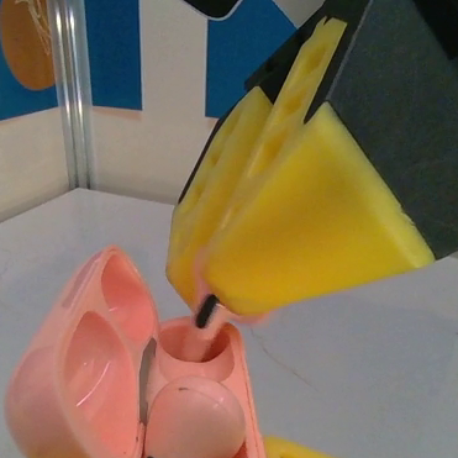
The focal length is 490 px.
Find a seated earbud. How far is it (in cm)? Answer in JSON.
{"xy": [196, 419], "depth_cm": 6.9}
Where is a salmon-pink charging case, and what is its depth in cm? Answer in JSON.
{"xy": [87, 435], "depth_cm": 6.0}
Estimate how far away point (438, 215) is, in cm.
8.8
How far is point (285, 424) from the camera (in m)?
0.36
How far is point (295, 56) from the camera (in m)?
0.13
